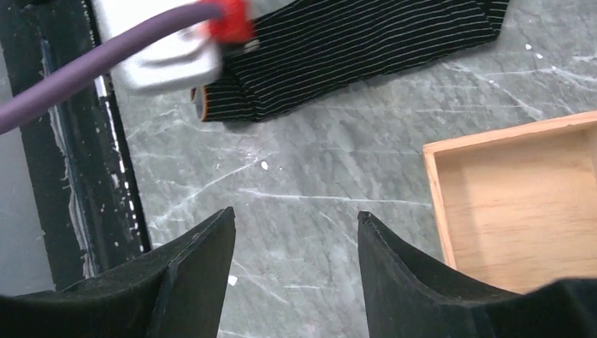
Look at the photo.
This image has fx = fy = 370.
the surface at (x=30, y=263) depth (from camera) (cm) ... 39.8
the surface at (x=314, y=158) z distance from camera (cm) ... 31.7
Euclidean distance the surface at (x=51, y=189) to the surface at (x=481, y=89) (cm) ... 42.4
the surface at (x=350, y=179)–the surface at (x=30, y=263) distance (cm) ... 35.4
